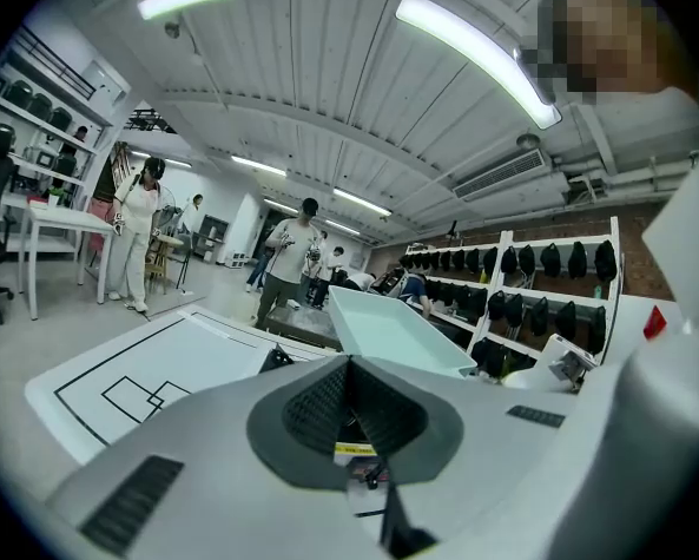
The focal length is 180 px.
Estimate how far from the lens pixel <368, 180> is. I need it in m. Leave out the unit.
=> 3.10
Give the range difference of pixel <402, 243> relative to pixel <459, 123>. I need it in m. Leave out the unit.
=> 3.09
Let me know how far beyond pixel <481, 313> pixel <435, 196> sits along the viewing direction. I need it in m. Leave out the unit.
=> 1.38
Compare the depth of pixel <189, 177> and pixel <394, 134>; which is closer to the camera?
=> pixel <394, 134>
